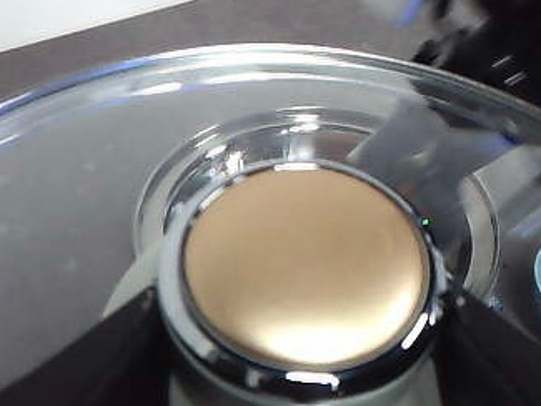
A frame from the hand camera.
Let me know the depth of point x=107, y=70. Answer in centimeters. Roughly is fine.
19cm
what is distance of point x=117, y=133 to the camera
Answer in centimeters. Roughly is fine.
19cm
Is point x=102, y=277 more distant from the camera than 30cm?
No
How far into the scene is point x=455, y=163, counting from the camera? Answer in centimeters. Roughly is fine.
20cm
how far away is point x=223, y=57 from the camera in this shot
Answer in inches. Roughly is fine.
8in
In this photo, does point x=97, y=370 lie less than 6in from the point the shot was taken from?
Yes
